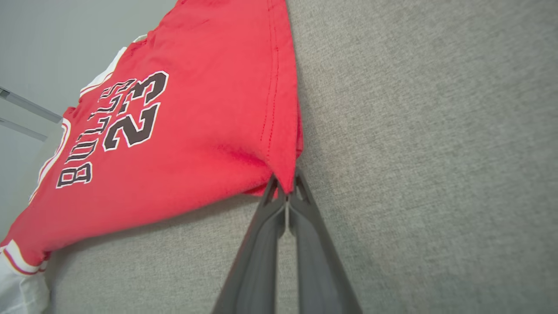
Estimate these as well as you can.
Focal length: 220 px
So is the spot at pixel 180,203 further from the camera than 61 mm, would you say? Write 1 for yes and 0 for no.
1
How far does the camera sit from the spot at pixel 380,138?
10.9 cm.
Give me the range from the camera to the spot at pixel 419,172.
9.6 cm.
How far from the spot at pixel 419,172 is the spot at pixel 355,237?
4.2 cm.
